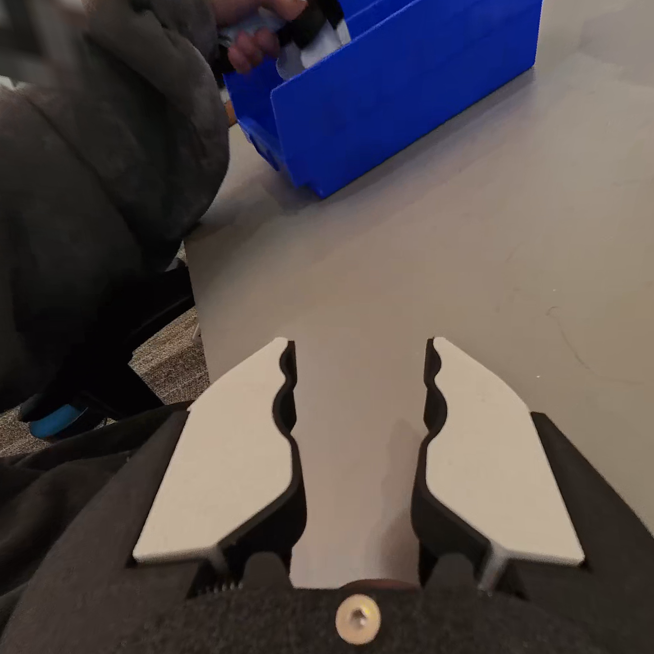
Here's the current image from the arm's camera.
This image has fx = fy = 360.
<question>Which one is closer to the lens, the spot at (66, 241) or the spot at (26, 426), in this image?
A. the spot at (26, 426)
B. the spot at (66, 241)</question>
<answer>B</answer>
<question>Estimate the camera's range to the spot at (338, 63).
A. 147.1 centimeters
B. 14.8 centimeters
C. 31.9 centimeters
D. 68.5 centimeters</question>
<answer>C</answer>
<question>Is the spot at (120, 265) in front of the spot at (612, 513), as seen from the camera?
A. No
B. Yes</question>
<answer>A</answer>
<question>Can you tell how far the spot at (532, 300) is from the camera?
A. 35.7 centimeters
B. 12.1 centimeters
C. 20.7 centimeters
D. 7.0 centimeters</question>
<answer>C</answer>
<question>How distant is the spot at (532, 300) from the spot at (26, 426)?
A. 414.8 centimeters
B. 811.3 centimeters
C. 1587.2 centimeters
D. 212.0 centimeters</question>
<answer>D</answer>
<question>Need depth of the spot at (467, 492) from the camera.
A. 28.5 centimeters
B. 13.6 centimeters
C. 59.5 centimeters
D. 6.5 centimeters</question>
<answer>D</answer>
